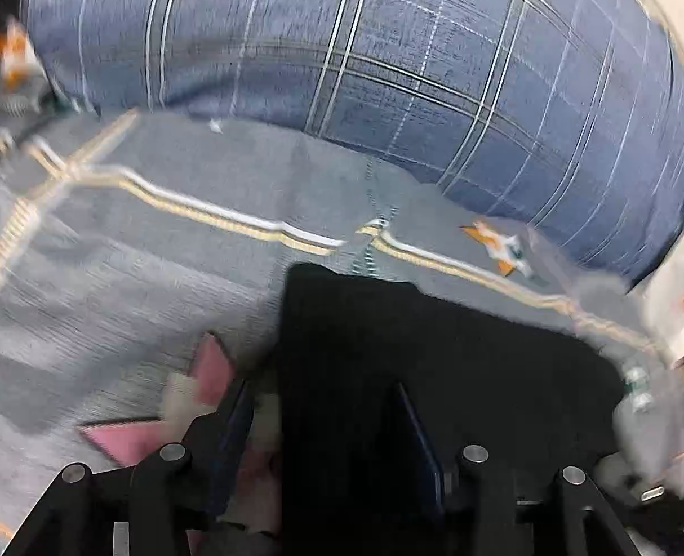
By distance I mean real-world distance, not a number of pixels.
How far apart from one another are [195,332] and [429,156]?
0.286 m

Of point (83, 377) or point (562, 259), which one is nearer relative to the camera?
point (83, 377)

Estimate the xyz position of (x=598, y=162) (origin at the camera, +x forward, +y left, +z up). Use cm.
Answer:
(34.3, -33.5, 15.7)

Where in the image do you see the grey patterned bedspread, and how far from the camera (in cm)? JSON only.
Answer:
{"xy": [102, 287], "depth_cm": 13.4}

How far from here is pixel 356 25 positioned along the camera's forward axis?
9.28 inches

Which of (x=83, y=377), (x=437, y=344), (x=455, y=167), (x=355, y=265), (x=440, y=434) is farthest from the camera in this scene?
(x=455, y=167)

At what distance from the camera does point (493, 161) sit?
1.107 feet

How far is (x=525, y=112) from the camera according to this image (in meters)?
0.301

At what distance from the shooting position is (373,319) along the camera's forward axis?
0.154 meters

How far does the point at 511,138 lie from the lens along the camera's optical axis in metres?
0.319

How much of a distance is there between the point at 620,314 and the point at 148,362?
0.540 m

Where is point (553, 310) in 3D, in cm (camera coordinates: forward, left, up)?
(27.5, -19.4, -2.6)

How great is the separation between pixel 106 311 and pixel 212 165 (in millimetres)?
130

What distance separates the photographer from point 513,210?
1.264 ft

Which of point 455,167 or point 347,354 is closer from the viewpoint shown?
point 347,354

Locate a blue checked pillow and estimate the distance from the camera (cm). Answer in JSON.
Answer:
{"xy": [383, 78], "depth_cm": 26.9}

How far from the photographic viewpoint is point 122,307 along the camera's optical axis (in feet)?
0.436

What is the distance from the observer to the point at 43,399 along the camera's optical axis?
0.094 metres

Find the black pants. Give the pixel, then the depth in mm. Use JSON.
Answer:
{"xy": [440, 365], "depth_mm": 145}

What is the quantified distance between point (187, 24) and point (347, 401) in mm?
297
